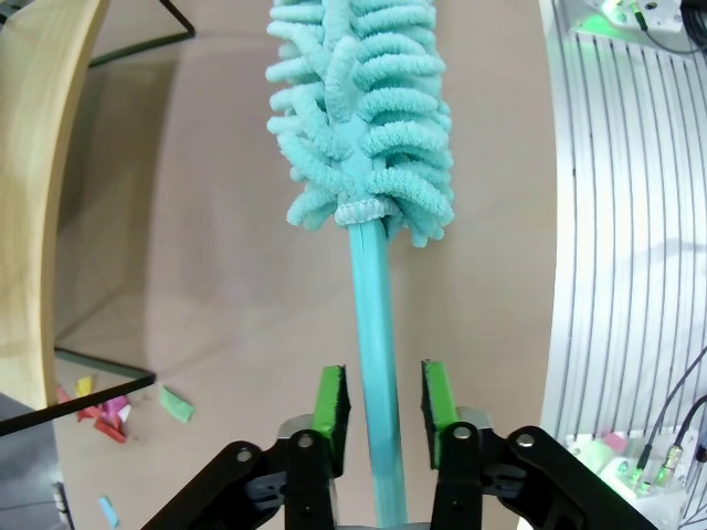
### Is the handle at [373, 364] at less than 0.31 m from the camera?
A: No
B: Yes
B: Yes

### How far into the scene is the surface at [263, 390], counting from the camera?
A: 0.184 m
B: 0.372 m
B: 0.372 m

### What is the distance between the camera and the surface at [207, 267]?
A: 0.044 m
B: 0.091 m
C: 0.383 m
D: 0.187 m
C: 0.383 m

